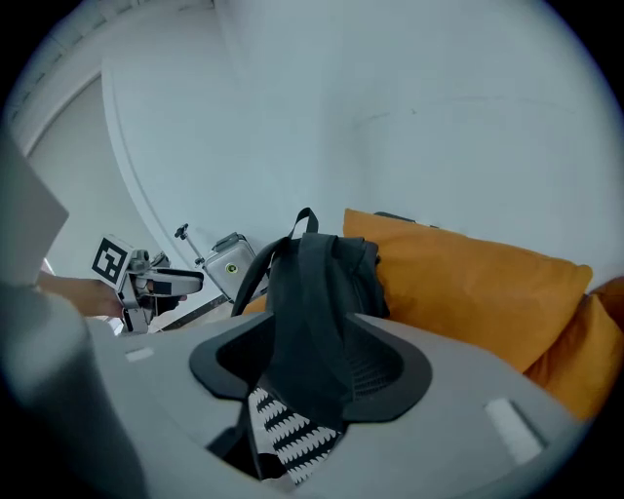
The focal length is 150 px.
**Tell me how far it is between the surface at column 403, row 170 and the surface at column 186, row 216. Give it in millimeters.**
1299 millimeters

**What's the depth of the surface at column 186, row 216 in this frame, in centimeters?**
Around 88.6 centimeters.

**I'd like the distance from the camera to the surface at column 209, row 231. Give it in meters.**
Its depth is about 1.008 meters.

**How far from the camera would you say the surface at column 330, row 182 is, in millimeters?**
Roughly 646 millimeters.

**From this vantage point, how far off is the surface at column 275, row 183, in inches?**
I'd estimate 43.5 inches.

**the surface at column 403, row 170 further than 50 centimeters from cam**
nope

